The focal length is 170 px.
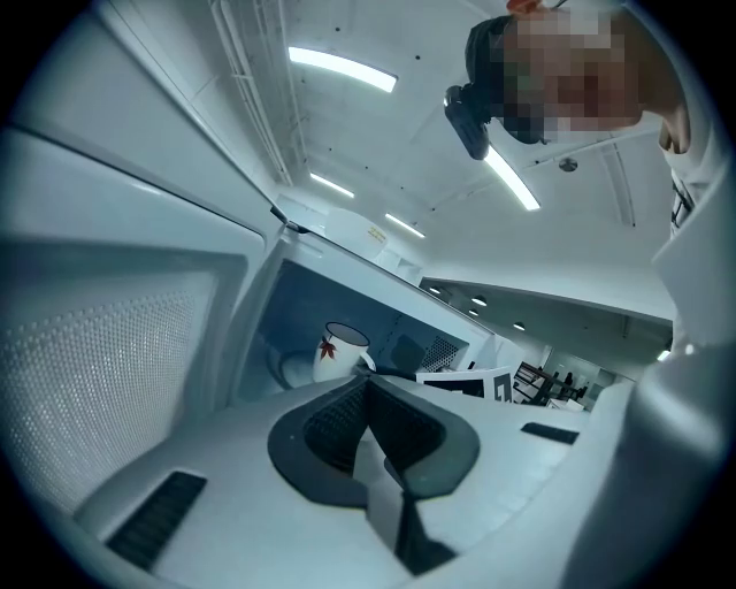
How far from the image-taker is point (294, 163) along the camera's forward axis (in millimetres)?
4153

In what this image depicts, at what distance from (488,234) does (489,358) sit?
454.3 centimetres

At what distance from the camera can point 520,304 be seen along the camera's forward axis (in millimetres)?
3777

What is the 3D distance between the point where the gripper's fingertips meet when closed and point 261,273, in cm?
11.8

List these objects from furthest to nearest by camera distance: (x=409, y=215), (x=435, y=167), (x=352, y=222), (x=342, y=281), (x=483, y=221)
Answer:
(x=409, y=215)
(x=483, y=221)
(x=435, y=167)
(x=352, y=222)
(x=342, y=281)

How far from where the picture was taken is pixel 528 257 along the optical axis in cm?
253.9

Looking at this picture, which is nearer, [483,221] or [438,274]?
[483,221]

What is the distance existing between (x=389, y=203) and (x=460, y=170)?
8.305 feet

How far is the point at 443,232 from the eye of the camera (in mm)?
4845

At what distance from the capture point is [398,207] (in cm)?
487.6

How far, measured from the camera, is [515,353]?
0.240 meters

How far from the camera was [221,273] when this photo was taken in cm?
7.9

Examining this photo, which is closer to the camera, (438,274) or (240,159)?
(240,159)

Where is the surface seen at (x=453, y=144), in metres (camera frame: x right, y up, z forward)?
(1.413, 2.444, 2.185)

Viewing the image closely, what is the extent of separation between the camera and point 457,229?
14.427ft

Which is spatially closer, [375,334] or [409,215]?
[375,334]

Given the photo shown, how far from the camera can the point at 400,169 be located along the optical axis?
135.30 inches

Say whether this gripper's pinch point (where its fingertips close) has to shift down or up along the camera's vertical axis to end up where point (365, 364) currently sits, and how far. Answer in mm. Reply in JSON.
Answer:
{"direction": "down", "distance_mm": 58}

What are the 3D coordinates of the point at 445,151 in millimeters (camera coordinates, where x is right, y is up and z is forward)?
(1358, 2470, 2405)

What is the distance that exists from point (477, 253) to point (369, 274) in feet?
14.683

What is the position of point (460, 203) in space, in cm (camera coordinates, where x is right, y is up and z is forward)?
(208.1, 200.7, 339.7)

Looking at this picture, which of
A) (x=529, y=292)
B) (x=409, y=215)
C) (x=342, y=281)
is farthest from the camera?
(x=409, y=215)

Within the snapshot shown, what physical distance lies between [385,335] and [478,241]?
4.585 meters

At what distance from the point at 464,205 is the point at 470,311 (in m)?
3.376

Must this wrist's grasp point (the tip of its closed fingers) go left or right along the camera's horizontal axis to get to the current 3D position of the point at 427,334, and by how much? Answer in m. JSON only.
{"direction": "right", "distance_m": 0.111}

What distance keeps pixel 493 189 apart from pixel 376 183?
2.986 m

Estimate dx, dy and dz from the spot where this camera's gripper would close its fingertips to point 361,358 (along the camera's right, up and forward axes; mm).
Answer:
(-17, -46, 140)
